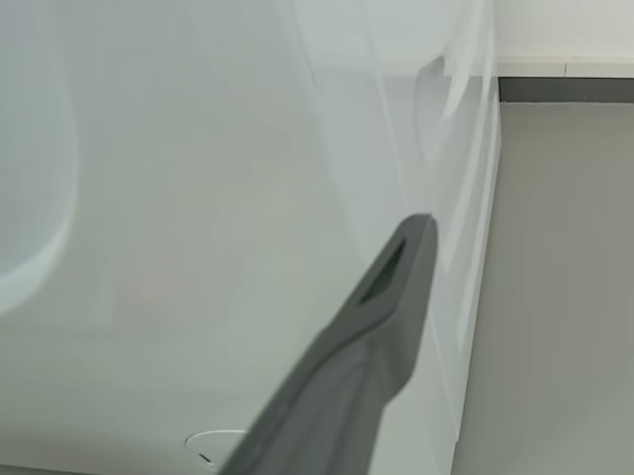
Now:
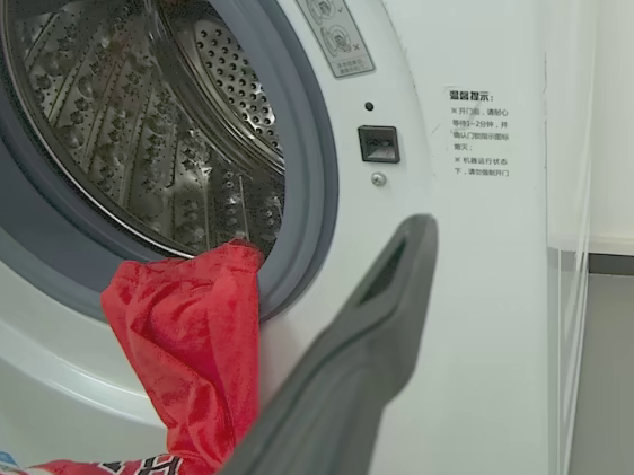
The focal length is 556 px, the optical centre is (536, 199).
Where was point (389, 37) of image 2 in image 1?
out of view
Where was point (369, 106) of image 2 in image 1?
out of view
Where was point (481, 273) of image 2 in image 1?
[158, 25]
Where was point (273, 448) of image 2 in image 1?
on the gripper
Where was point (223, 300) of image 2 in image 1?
out of view
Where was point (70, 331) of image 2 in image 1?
out of view
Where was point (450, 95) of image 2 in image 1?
out of view
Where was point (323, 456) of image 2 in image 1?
on the gripper
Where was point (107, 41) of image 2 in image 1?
out of view
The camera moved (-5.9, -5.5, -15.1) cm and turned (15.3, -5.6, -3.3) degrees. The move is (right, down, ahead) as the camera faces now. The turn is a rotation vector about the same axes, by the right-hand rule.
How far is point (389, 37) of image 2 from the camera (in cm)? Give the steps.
In image 1: out of view, so can't triangulate
Depth ≈ 29.1 cm
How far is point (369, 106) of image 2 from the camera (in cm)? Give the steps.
In image 1: out of view, so can't triangulate
Depth ≈ 31.3 cm
